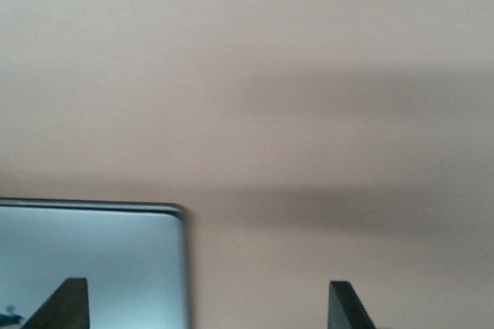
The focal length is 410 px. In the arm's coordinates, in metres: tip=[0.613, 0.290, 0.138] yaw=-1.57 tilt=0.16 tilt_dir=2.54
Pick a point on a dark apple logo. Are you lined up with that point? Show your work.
Dark apple logo: pixel (8, 318)
Where the gripper would land: (240, 175)
Offset right in the image ≈ -0.196 m
Offset up in the image ≈ -0.129 m
Image right, in the arm's axes = (cos(yaw), sin(yaw)) = (cos(-1.57), sin(-1.57)) = (0.001, -1.000)
Image up, in the arm's axes = (-sin(yaw), cos(yaw)) = (1.000, 0.001)
Move = offset right × image right + offset up × image up = -0.196 × (0.001, -1.000) + (-0.129) × (1.000, 0.001) = (-0.129, 0.196) m
New position = tip + move = (0.613, 0.290) + (-0.129, 0.196) = (0.484, 0.486) m
Distance to move = √((-0.129)² + 0.196²) = 0.235 m
Lined up (within 0.02 m)? 0.235 ≥ 0.02, so no
